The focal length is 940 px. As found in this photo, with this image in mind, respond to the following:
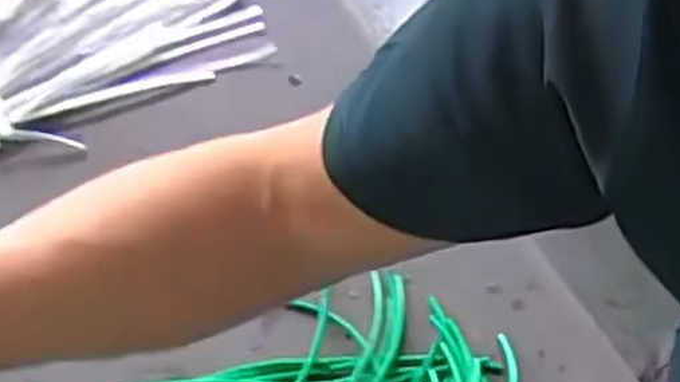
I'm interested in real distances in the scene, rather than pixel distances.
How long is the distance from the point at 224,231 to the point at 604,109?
0.211 meters

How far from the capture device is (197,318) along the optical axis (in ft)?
1.463

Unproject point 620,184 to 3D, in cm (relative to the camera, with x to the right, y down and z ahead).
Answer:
(8.6, -0.2, 28.3)

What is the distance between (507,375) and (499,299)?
5.5cm

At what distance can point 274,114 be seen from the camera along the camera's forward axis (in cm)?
84.1

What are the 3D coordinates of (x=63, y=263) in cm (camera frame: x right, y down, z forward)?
(-12.4, 3.3, 43.0)

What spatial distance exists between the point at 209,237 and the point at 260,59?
43.0cm

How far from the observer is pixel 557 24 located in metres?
0.266

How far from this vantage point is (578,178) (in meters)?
0.307

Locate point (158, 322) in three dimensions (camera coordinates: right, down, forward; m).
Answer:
(-0.084, 0.062, 0.445)

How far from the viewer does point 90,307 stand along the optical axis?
43.7cm

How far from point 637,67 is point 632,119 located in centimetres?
1.7

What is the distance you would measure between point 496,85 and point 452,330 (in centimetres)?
38.4

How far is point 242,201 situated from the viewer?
429 mm

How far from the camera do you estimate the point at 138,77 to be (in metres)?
0.817

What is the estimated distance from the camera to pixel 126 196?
17.29 inches

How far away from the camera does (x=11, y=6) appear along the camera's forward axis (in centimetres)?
92.3
